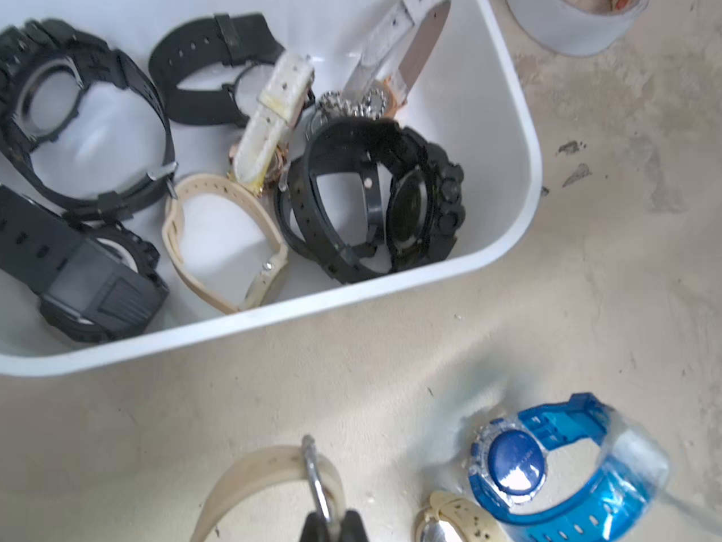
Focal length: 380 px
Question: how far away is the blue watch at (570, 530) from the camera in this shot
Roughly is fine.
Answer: Estimated at 13 centimeters.

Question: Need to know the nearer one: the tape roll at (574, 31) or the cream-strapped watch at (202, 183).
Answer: The cream-strapped watch.

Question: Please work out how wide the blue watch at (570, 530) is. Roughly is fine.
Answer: About 6 centimeters, judging by the image.

